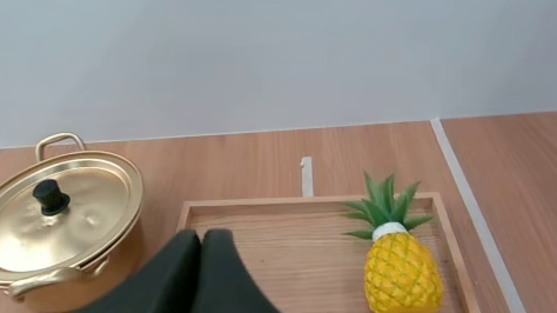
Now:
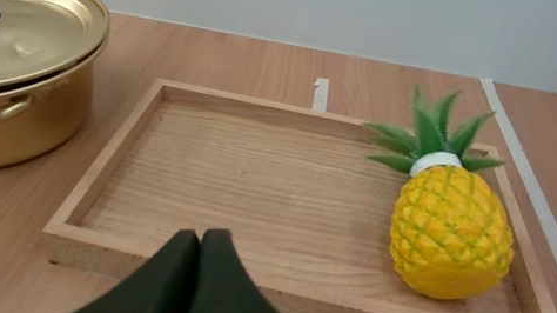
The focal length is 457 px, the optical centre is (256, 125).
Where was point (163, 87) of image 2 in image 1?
[191, 208]
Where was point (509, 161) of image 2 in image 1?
[456, 195]
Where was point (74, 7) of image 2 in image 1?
[114, 170]
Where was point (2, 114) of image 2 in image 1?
[95, 273]
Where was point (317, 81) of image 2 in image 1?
[302, 161]
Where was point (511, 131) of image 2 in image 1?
[457, 164]
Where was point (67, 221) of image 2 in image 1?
out of view
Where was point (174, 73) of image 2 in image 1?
[194, 185]
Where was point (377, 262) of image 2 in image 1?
[364, 308]
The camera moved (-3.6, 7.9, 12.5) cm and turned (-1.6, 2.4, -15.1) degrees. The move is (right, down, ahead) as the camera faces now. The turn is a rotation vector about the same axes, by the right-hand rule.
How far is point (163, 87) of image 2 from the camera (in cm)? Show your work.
Same point in image 1: (191, 208)
Lens distortion: small
Without the rotation = (191, 208) rotated by (1.6, -2.4, 15.1) degrees = (154, 173)
Disparity in y = 173 − 87 = 86 px
Pixels from centre = 173 − 125 = 48 px
Depth = (focal length × move down − pixels from centre × move ahead) / disparity = (457 × 7.9 − 48 × 12.5) / 86 = (3610.3 − 600) / 86 = 3010.3 / 86 = 35.0 cm
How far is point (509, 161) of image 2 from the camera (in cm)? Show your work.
Same point in image 1: (456, 195)
Lens distortion: small
Without the rotation = (456, 195) rotated by (1.6, -2.4, 15.1) degrees = (410, 227)
Disparity in x = 410 − 509 = -99 px
Pixels from centre = 410 − 256 = 154 px
Depth = (focal length × move right − pixels from centre × move ahead) / disparity = (457 × (-3.6) − 154 × 12.5) / (-99) = (-1645.2 − 1925) / (-99) = -3570.2 / (-99) = 36.1 cm
